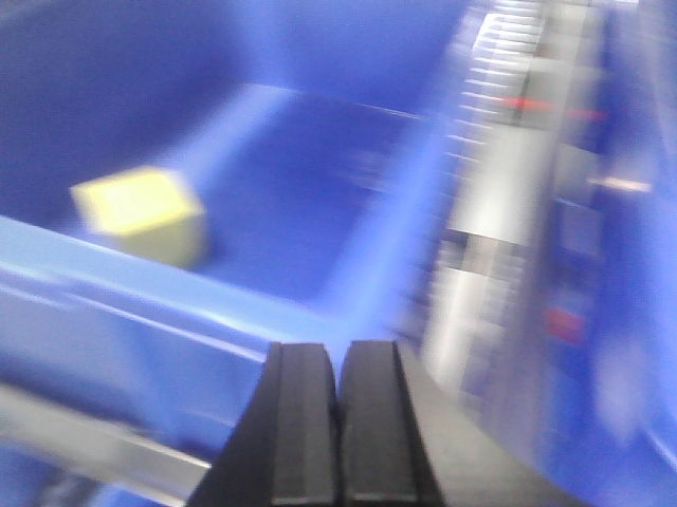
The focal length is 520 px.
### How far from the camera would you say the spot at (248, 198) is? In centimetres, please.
50.3 centimetres from the camera.

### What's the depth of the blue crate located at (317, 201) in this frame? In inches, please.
19.7 inches.

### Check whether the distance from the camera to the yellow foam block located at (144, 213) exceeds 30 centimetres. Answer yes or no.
yes

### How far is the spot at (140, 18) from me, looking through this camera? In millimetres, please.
Its depth is about 517 millimetres.

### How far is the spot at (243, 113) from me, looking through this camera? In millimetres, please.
Estimated at 614 millimetres.

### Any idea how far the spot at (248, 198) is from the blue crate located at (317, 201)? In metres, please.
I'd say 0.067 metres.

